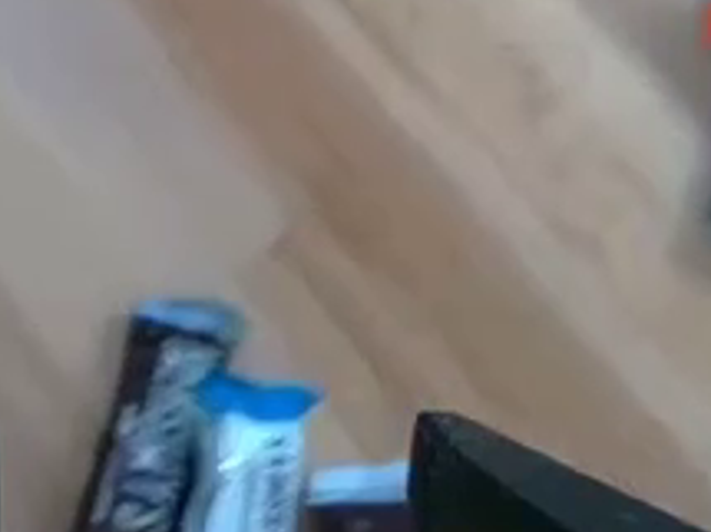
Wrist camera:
- How far away does point (226, 507) sit from the point where this was shot? (Unit: cm) No need to be exact.
- 27 cm.
- Give me the range from the camera to point (216, 517). (Unit: cm) No need to be exact.
- 27 cm.
- How far from point (216, 517) is point (279, 434)? (Unit: cm) No need to be exact.
- 3 cm.
- Find the depth of point (444, 335). (Unit: cm) No need to be exact.
- 30 cm.
- Taking 70 cm as the threshold, is point (124, 259) beyond it from the camera? (yes/no)
- No.
- Estimate how far from the lens point (686, 140) is. (Unit: cm) No need to be exact.
- 31 cm.
- does point (183, 252) sit further than 10 cm away from the lens
(yes/no)
- Yes.
